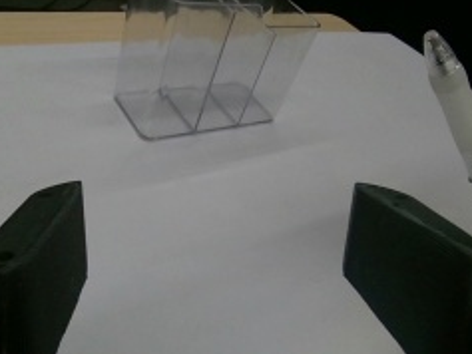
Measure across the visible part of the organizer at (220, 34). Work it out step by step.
Physical size ≈ 13.6 cm
Edges: (120, 54), (305, 54)
Size in pixels = 305 - 120 = 185 px
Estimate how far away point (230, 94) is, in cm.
31.6
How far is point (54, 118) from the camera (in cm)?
30.4
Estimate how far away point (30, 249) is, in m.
0.07
